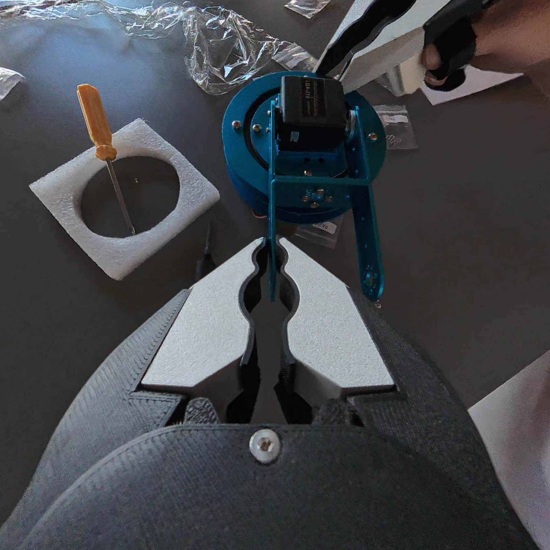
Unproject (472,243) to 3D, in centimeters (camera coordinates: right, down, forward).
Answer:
(19.5, -3.3, 26.0)

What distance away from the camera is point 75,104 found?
0.262m

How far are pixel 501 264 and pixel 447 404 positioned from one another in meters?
0.268

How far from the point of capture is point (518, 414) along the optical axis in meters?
0.231

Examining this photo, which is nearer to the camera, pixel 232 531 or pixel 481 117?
pixel 232 531

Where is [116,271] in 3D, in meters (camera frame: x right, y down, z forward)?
(-0.129, -0.004, 0.211)

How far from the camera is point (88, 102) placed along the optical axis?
0.737 feet

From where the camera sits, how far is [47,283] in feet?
0.712

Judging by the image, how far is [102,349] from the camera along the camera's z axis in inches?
8.21

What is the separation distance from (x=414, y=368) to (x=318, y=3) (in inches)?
18.40

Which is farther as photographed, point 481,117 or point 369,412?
point 481,117

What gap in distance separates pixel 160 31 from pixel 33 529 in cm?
42.2

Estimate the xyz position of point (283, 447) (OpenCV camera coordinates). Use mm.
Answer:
(2, 33, 52)

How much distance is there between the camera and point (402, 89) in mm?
204

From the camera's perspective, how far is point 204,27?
0.291 meters

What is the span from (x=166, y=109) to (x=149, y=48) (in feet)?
0.299

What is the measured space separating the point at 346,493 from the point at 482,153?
373 millimetres

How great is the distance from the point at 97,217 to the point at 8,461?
0.619 feet

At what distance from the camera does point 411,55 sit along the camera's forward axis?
0.572 feet

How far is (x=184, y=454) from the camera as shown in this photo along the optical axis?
0.166ft
